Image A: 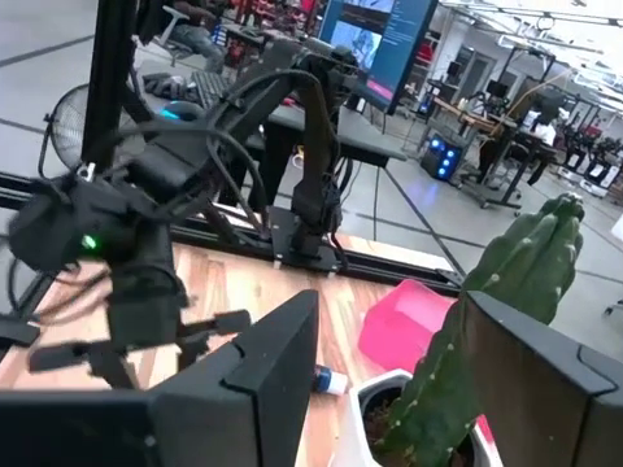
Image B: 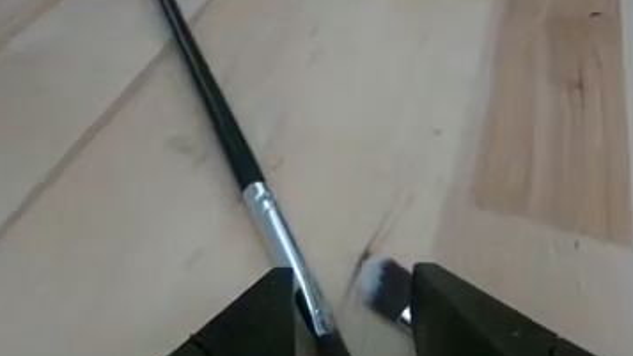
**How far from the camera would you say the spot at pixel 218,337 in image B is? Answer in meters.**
0.07 m

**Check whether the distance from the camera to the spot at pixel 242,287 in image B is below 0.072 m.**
No

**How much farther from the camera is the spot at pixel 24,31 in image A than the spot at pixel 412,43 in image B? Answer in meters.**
4.58 m

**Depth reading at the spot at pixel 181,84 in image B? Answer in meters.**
0.15 m

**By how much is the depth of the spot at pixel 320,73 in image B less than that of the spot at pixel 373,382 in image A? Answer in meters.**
0.24 m

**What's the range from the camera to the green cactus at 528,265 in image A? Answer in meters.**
0.28 m

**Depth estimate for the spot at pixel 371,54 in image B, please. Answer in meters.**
0.16 m

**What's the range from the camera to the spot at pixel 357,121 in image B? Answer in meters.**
0.14 m

